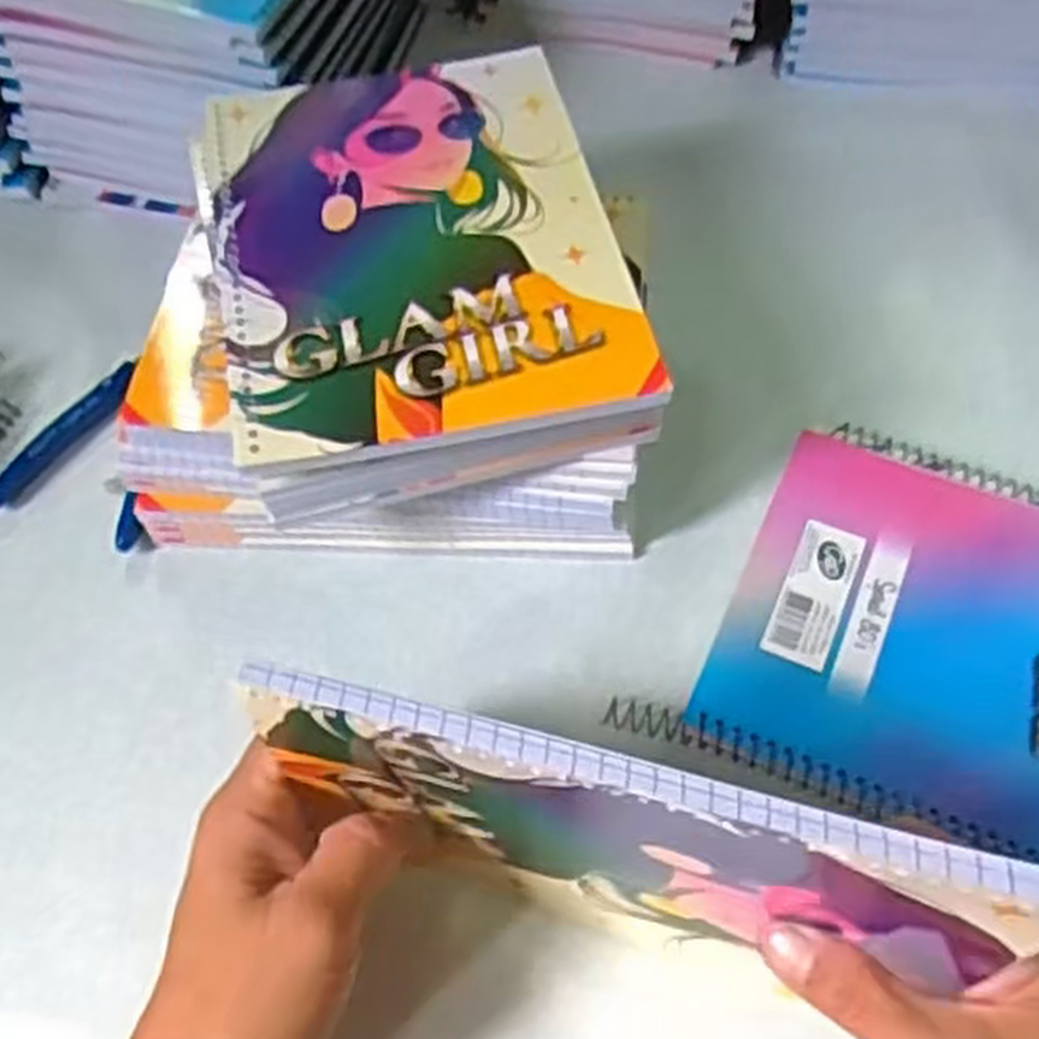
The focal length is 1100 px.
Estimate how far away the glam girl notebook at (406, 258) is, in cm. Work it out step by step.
Edges: (220, 316), (620, 249)
Physical size ≈ 15.3 cm
Size in pixels = √((620 − 220)² + (316 − 249)²) = 406 px
Distance = focal length × physical size ÷ size in pixels = 1100 × 15.3 ÷ 406 = 41.5 cm
